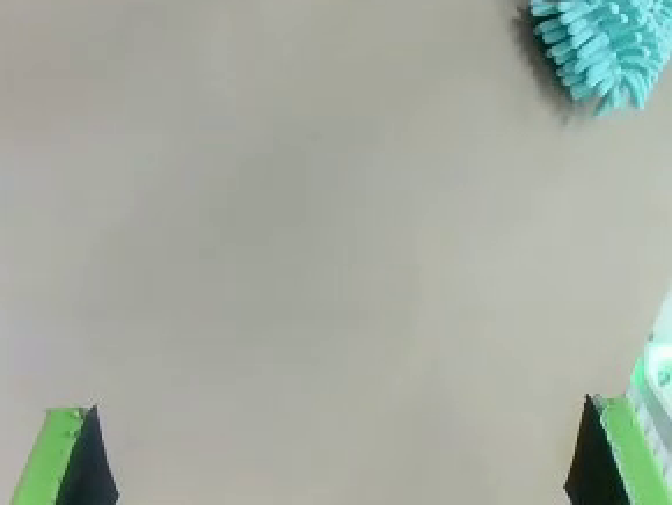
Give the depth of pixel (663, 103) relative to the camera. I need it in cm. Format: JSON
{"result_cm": 68.6}
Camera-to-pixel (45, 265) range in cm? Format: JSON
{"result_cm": 26.4}
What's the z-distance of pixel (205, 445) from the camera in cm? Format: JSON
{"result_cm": 29.5}
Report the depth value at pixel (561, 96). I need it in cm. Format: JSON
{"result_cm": 54.4}
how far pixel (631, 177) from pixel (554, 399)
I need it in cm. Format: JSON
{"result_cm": 21.7}
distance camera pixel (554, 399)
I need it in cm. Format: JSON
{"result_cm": 46.4}
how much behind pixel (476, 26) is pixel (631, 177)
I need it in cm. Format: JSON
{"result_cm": 11.6}
